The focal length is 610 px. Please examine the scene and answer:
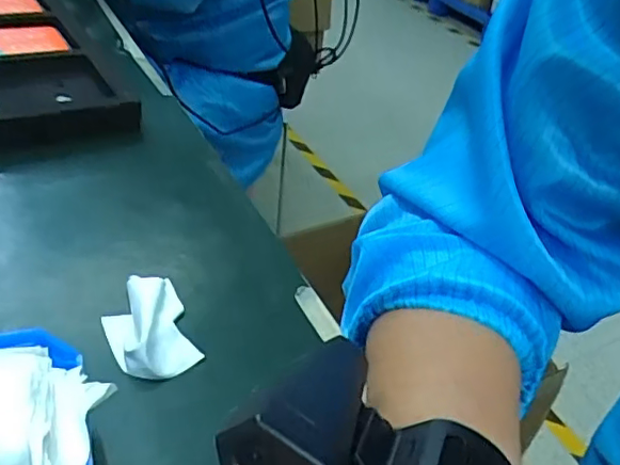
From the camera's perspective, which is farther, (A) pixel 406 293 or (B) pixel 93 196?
(B) pixel 93 196

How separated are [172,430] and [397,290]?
0.19 m

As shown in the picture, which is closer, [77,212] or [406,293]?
[406,293]

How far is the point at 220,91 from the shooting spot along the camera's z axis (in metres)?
1.10

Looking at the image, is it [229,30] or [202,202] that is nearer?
[202,202]

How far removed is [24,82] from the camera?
671mm

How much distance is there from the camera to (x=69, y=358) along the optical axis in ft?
1.14

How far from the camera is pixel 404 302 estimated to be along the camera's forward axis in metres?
0.25

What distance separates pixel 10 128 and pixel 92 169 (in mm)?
91

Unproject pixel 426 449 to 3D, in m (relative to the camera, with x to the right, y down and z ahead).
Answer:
(0.035, 0.066, 0.184)

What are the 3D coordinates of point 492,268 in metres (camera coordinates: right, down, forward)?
(0.077, 0.015, 0.254)

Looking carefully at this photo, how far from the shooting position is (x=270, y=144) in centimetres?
120.4

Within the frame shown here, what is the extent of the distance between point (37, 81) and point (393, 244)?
1.827 ft

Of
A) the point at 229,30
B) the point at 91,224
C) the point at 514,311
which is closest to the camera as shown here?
the point at 514,311

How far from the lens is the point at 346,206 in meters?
1.89

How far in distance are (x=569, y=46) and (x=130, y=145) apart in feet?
1.59

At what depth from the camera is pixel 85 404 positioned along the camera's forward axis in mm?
326

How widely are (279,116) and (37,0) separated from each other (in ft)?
1.48

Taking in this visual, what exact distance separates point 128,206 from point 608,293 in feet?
1.34

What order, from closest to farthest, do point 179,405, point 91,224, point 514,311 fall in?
point 514,311 → point 179,405 → point 91,224

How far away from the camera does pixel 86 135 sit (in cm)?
61.8

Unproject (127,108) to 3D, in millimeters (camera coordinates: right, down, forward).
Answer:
(-188, -128, 633)

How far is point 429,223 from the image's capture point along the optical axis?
0.27 meters
